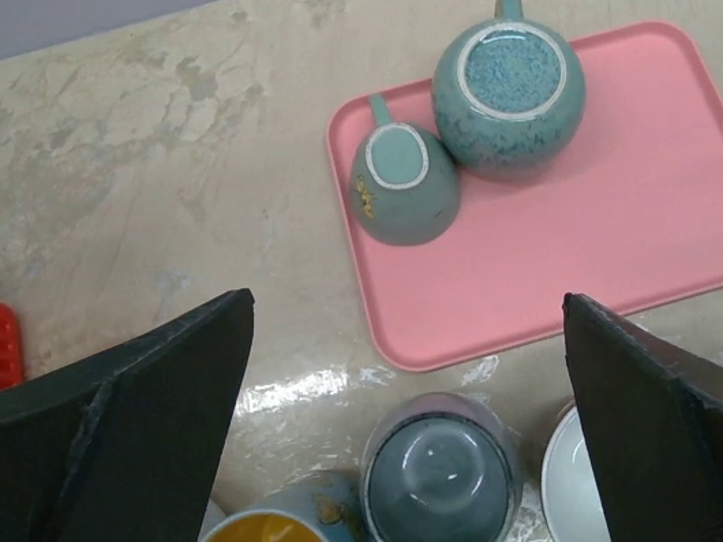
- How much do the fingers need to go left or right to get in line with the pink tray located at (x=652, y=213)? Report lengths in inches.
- 6.8 in right
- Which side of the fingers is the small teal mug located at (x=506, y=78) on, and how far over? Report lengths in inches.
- 2.2 in right
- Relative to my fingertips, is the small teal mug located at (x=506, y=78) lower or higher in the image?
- Higher
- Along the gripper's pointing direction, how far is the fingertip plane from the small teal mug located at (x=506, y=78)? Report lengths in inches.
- Around 8.5 in
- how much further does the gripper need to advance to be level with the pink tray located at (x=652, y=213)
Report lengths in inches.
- Around 7.3 in
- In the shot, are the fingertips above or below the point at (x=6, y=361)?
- Above
